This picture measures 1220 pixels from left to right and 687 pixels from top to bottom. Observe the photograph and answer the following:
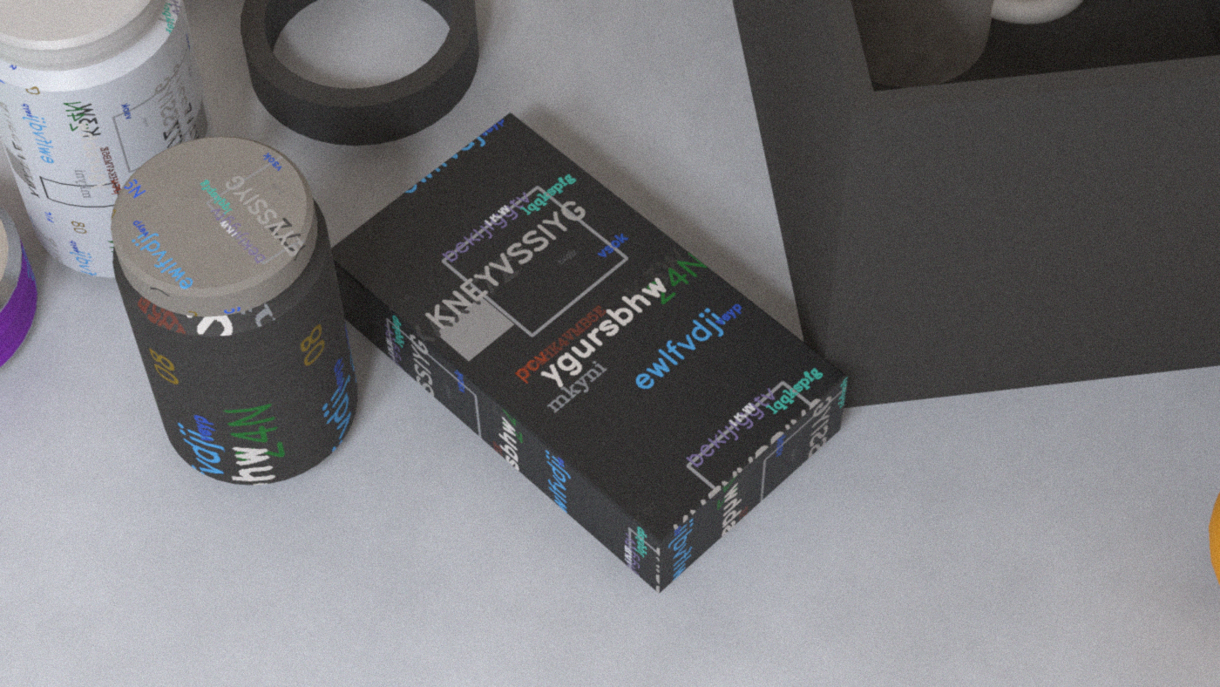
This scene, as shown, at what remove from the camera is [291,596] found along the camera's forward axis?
79.9cm

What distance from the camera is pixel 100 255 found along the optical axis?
858 mm

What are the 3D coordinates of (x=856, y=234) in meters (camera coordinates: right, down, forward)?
(0.081, -0.036, 0.751)

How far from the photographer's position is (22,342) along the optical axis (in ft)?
2.805

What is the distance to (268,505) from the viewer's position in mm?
820

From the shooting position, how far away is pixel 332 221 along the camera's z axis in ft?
2.926

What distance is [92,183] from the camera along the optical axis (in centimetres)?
82.2

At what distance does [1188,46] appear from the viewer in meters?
0.933

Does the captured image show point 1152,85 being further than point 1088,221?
No

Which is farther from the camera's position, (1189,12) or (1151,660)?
(1189,12)

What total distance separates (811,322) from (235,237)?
0.218 m

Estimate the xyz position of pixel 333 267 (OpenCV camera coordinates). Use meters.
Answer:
(-0.094, -0.026, 0.773)

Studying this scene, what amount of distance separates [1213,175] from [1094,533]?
0.456 ft

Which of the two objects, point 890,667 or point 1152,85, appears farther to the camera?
point 890,667

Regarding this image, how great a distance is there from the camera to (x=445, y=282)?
0.829 metres

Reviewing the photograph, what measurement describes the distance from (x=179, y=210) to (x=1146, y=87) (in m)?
0.311

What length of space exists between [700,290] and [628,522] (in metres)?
0.097
